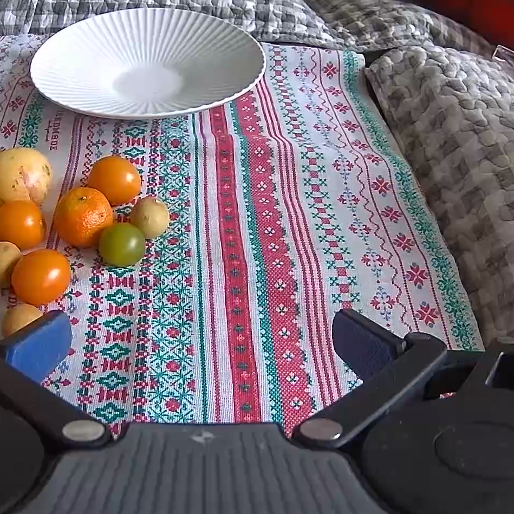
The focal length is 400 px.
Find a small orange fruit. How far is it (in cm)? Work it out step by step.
Pixel: (83, 214)
Opposite edges: (64, 240), (99, 191)
Apparent size = sqrt((99 - 64)**2 + (240 - 191)**2) = 60 px
Actual size ~ 3.7 cm
Distance = focal length * actual size / apparent size = 400 * 3.7 / 60 = 24.7 cm
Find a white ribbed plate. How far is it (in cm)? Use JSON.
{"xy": [143, 62], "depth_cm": 39.0}
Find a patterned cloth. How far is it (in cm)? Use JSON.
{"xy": [299, 214], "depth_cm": 27.9}
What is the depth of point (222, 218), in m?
0.274
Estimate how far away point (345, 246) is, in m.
0.259
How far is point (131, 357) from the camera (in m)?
0.205
